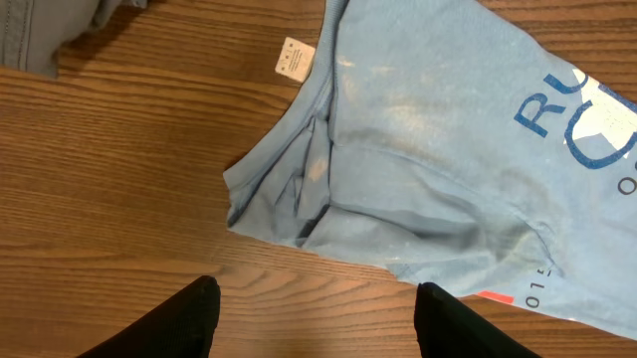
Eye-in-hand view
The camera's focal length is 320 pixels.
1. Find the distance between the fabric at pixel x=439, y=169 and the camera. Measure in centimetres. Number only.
26.5
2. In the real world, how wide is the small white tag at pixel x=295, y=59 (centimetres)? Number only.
2.4
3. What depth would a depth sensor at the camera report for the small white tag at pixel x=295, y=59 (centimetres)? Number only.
24.0
